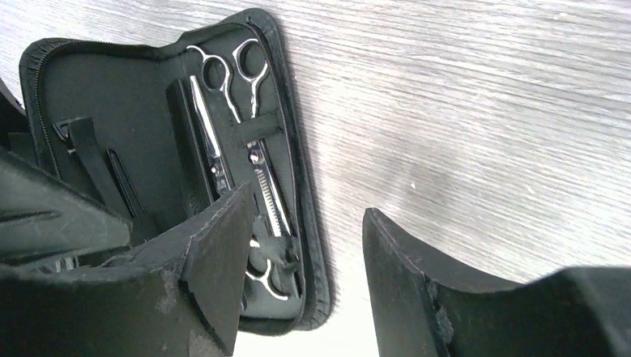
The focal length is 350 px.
Prompt: Given the spot at [64, 174] and the spot at [207, 274], return the one closer to the camera.
Response: the spot at [207, 274]

Prompt: Where along the depth axis is the spot at [297, 87], counting from the camera?
Response: 0.222 m

Prompt: Depth of the spot at [331, 74] from the viewer?
Response: 0.212 m

Prompt: Which object has the greater depth, the spot at [526, 206] or the spot at [317, 320]?
Response: the spot at [317, 320]

